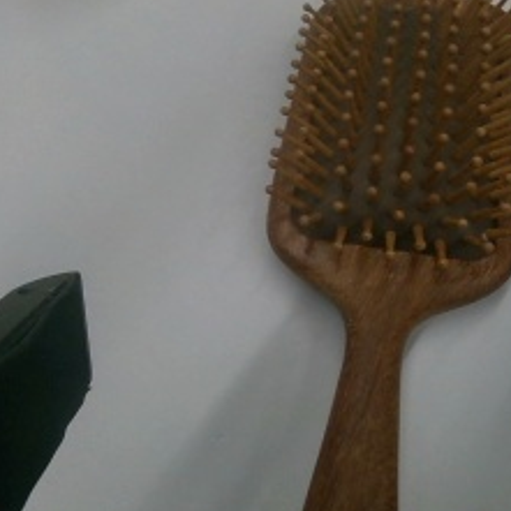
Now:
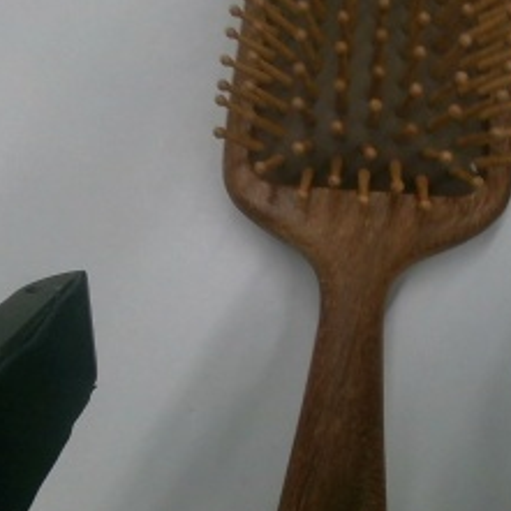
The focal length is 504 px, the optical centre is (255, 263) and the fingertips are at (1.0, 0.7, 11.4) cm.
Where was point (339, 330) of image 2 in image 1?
[362, 368]
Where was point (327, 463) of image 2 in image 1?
[346, 487]
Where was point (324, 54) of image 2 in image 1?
[362, 134]
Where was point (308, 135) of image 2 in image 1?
[345, 197]
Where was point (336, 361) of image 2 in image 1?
[358, 395]
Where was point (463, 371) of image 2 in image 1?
[472, 417]
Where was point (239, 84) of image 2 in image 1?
[288, 152]
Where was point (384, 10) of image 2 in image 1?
[415, 103]
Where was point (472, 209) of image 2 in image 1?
[483, 272]
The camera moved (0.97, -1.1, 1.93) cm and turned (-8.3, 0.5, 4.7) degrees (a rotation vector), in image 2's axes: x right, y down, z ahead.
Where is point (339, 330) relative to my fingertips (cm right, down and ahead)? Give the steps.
In image 1: (362, 368)
Lens distortion: small
Corrected for the turn = (362, 368) rotated by (8.3, -0.5, -4.7) degrees = (361, 285)
Parallax in y = 285 - 330 = -45 px
Pixels from centre = 285 - 263 = 22 px
Depth = (focal length * move down - pixels from centre * move ahead) / parallax = (504 * (-1.1) - 22 * 1.93) / (-45) = (-554.4 - 42.46) / (-45) = -596.86 / (-45) = 13.3 cm
Right of the camera = (x - centre x) * depth / focal length = (339 - 255) * 13.3 / 504 = 2.2 cm
Down from the camera = (y - centre y) * depth / focal length = (330 - 263) * 13.3 / 504 = 1.8 cm
Offset = (right, down, depth) - fingertips = (2.2, 1.8, 13.3) - (1.0, 0.7, 11.4) = (1.2, 1.1, 1.9) cm
Would the fingertips close on that exact spot? maybe
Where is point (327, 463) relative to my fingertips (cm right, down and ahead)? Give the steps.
In image 1: (346, 487)
Lens distortion: small
Corrected for the turn = (346, 487) rotated by (8.3, -0.5, -4.7) degrees = (351, 397)
Parallax in y = 397 - 463 = -66 px
Pixels from centre = 397 - 263 = 134 px
Depth = (focal length * move down - pixels from centre * move ahead) / parallax = (504 * (-1.1) - 134 * 1.93) / (-66) = (-554.4 - 258.62) / (-66) = -813.02 / (-66) = 12.3 cm
Right of the camera = (x - centre x) * depth / focal length = (327 - 255) * 12.3 / 504 = 1.8 cm
Down from the camera = (y - centre y) * depth / focal length = (463 - 263) * 12.3 / 504 = 4.9 cm
Offset = (right, down, depth) - fingertips = (1.8, 4.9, 12.3) - (1.0, 0.7, 11.4) = (0.8, 4.2, 0.9) cm
Would the fingertips close on that exact spot? no
